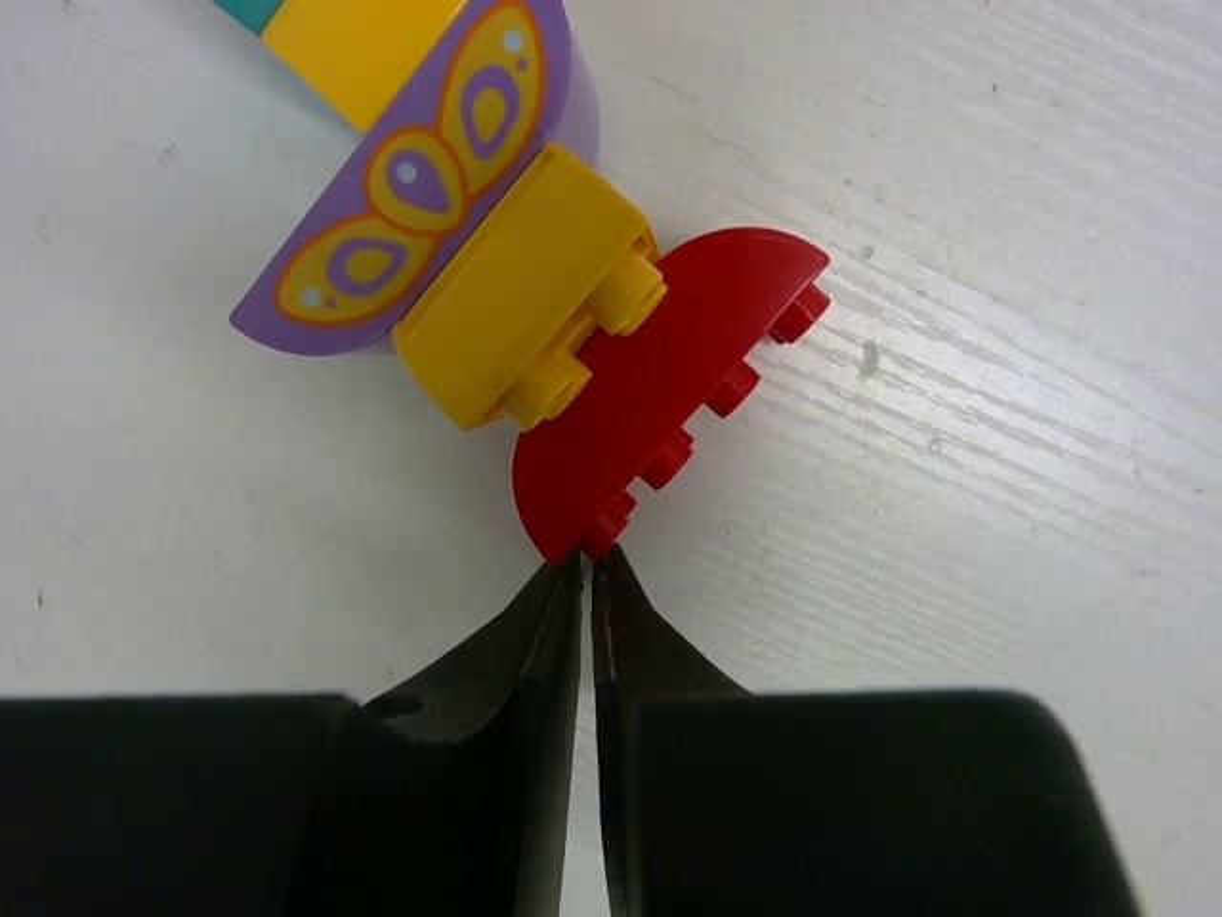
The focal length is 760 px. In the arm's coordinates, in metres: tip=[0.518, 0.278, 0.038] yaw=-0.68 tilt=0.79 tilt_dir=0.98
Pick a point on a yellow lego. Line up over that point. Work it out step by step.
Yellow lego: at (558, 266)
Spot straight below the gripper: (590, 557)
Error right in the image ~ 0.003 m
Error up in the image ~ 0.049 m
Image right, in the arm's axes = (cos(yaw), sin(yaw)) = (cos(-0.68), sin(-0.68)) = (0.778, -0.629)
Image up, in the arm's axes = (-sin(yaw), cos(yaw)) = (0.629, 0.778)
Move = error right * image right + error up * image up = 0.003 * (0.778, -0.629) + 0.049 * (0.629, 0.778) = (0.033, 0.036) m
Target = tip + move = (0.518, 0.278) + (0.033, 0.036) = (0.551, 0.314) m
Length of the move = sqrt(0.033**2 + 0.036**2) = 0.049 m
Lined up to begin with (within 0.02 m)? 0.049 >= 0.02, so no
